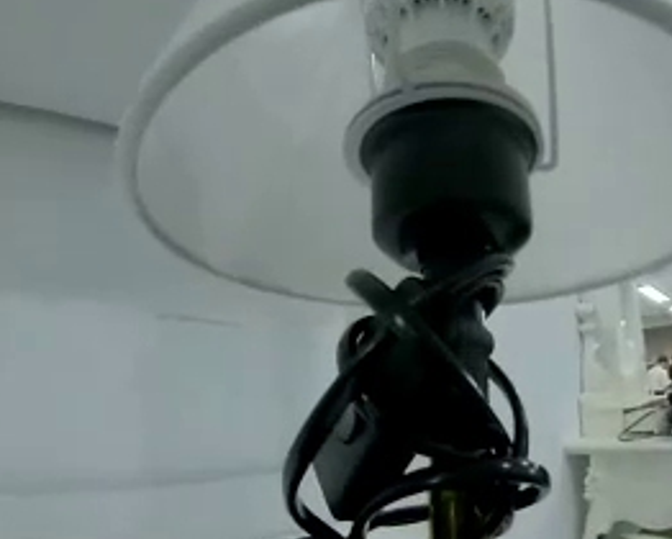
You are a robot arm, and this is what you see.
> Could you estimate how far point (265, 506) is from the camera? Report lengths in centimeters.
About 44.0 centimeters
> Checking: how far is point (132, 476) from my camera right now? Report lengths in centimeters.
About 39.8 centimeters
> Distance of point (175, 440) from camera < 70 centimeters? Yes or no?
Yes
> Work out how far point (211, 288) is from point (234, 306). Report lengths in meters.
About 0.037 meters
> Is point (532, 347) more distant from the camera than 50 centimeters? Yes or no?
Yes
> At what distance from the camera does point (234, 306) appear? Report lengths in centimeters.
About 53.3 centimeters
